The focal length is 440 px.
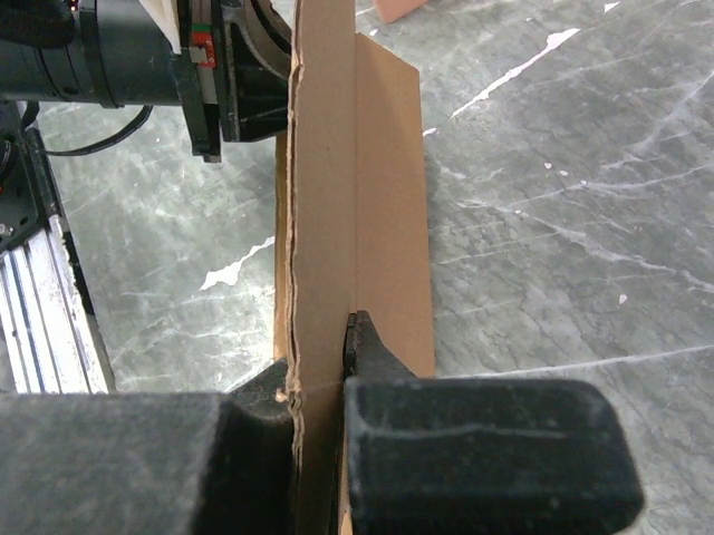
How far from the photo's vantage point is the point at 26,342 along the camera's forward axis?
0.388 m

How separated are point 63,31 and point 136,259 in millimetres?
209

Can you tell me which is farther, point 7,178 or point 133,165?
point 7,178

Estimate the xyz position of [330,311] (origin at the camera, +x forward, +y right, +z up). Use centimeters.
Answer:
(10.8, -0.8, -1.2)

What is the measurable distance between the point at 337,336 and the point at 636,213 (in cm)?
22.9

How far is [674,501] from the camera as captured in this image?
0.225m

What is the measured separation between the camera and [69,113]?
437 mm

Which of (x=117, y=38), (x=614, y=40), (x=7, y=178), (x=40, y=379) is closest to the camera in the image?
(x=117, y=38)

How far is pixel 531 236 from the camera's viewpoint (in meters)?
0.274

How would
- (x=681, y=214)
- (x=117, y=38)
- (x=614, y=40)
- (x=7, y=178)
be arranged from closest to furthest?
(x=117, y=38)
(x=681, y=214)
(x=614, y=40)
(x=7, y=178)

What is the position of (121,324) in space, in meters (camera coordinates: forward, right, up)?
(0.361, -0.202, -0.050)

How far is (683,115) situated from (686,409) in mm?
171

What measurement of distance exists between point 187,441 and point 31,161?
20.70 inches

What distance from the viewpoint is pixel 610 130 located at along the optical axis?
0.272m

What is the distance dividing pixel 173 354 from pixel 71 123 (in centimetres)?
27.2

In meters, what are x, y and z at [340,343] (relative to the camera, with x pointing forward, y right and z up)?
(0.112, -0.006, -0.020)

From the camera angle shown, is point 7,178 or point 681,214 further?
point 7,178

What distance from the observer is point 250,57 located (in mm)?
214

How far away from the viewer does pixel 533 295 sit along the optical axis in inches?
10.48

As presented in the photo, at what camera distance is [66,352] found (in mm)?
373

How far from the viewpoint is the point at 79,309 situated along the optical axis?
37.9 cm

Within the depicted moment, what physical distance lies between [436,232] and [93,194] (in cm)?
32.2

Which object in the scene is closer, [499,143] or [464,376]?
[464,376]
